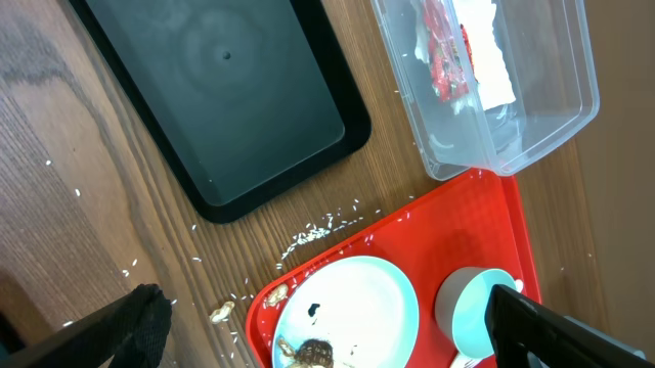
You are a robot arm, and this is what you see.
[request] Looking at the wrist camera feed, what's the up/down separation between the plate at <351, 310> and the gripper's pointing line? (Unit: inches) Positive means up.
[reply] -9.0
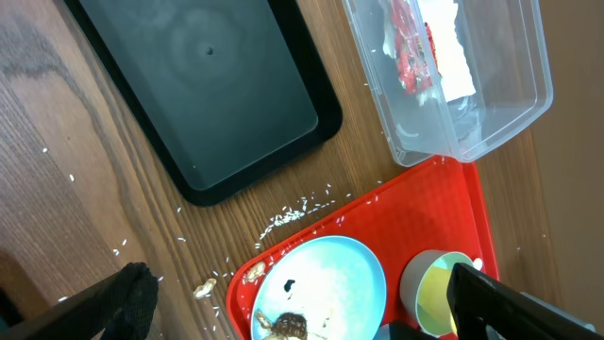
[request] Looking at the wrist camera feed, what's the up/down separation between the light blue plate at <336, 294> and the gripper's pointing line? (Unit: inches) Count up as positive.
[reply] -9.6
